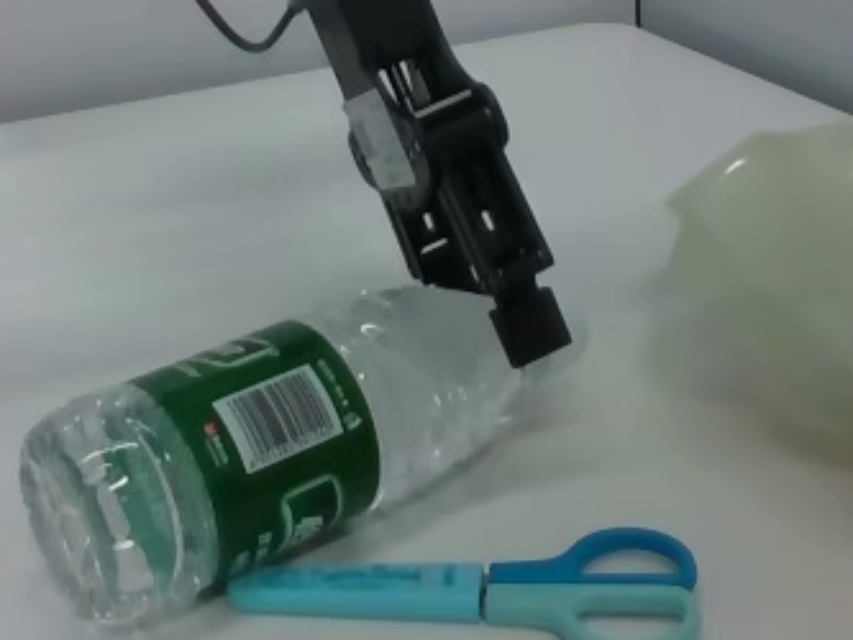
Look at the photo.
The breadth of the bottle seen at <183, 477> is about 2.3 inches.
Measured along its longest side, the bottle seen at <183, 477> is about 5.7 inches.
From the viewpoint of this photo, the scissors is 15.9 inches away.
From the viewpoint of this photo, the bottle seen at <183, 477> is 15.4 inches away.
